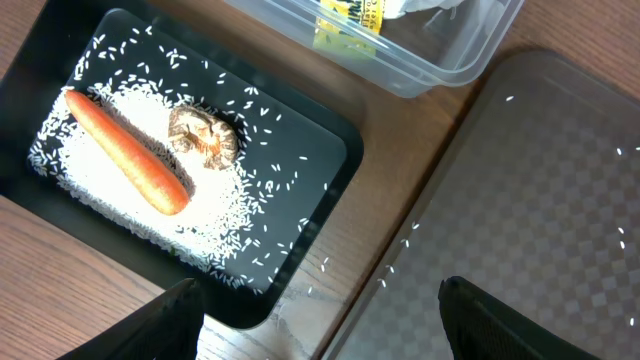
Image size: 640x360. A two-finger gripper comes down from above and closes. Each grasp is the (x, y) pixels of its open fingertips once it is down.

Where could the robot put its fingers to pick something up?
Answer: [[165, 122], [252, 153]]

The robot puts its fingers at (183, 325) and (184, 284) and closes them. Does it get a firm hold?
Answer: No

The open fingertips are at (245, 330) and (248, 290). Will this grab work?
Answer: Yes

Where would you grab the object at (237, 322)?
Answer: [[241, 331], [245, 286]]

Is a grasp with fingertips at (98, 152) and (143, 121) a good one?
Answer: Yes

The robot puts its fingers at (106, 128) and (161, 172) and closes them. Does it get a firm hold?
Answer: No

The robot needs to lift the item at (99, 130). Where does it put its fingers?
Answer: [[113, 168], [153, 131]]

